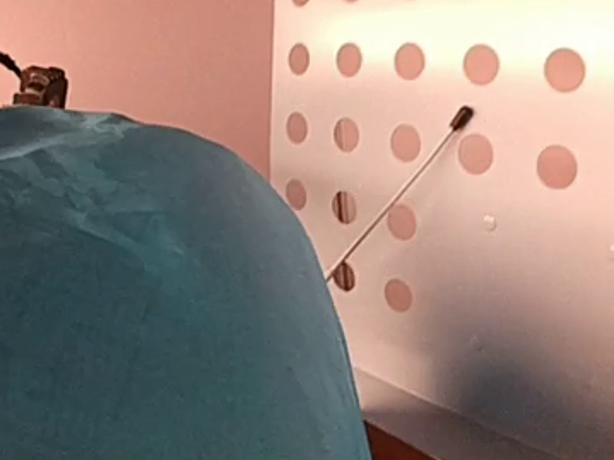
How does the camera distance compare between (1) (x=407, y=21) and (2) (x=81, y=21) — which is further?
(2) (x=81, y=21)

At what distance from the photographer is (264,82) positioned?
929 millimetres

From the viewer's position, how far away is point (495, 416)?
0.273 metres

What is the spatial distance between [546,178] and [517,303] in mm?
60

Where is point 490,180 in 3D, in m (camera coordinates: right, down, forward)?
(0.084, -0.023, 0.258)

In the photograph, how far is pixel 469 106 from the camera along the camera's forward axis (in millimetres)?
262

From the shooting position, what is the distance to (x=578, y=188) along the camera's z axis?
22.0cm

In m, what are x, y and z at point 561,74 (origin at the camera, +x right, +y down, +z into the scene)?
(0.107, -0.065, 0.222)

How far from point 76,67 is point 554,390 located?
730mm

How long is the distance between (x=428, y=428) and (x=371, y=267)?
97 millimetres

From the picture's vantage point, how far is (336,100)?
32.9cm

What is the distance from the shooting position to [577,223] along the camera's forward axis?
0.222 metres

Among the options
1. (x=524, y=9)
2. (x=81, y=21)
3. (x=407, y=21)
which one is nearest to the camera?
(x=524, y=9)

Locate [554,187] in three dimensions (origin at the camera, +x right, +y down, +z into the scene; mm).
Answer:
(105, -17, 230)

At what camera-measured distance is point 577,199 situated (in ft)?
0.726

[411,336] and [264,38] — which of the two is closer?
[411,336]

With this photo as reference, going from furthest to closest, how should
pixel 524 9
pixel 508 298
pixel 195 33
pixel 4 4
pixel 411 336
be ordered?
pixel 195 33, pixel 4 4, pixel 411 336, pixel 508 298, pixel 524 9

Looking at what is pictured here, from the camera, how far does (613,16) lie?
0.654 feet

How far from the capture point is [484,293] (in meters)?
0.269

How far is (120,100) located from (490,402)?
69.0cm

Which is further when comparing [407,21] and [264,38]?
[264,38]

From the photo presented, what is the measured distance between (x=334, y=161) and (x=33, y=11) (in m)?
0.588

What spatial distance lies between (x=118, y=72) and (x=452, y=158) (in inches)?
25.34
